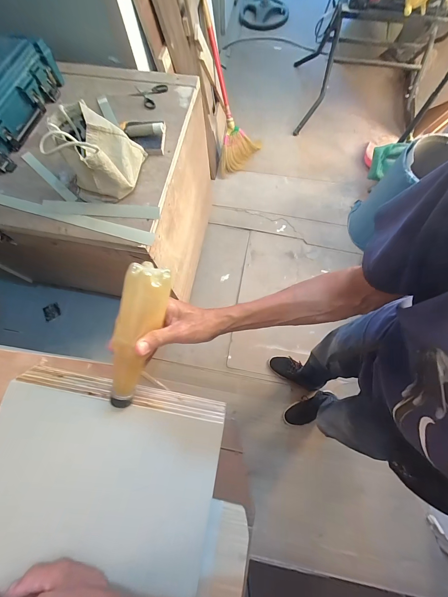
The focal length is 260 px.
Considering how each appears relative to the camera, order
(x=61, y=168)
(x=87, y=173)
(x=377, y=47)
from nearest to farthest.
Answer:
(x=87, y=173) < (x=61, y=168) < (x=377, y=47)

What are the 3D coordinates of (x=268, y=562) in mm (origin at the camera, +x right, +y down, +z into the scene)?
(200, 1177, 1164)

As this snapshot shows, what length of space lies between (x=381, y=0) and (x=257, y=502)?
7.853ft

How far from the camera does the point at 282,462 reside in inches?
50.98

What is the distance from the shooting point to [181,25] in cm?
102.4

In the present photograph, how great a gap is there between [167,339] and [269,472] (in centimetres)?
127.9

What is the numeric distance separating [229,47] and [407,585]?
11.114ft

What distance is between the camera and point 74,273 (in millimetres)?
1091

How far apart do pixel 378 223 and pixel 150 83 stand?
904 mm

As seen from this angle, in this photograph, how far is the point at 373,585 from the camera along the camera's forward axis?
3.733 ft

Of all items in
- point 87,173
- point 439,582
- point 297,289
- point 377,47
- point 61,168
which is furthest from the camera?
point 377,47

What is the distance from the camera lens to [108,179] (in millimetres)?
646

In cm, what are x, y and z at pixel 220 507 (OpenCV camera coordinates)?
(-0.4, 28.6, 35.6)

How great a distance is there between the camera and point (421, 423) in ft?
0.989

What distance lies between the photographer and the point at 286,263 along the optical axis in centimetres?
156.5

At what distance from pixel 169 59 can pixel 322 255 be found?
3.961 ft

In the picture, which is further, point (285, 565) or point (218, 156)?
point (218, 156)

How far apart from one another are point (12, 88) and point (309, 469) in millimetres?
1869

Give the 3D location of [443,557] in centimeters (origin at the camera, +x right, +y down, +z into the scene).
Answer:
(97.7, 114.8, 115.2)

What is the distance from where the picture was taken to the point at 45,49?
762mm

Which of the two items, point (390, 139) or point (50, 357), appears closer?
point (50, 357)

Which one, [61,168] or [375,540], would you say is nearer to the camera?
[61,168]

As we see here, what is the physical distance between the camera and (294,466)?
129.6 cm
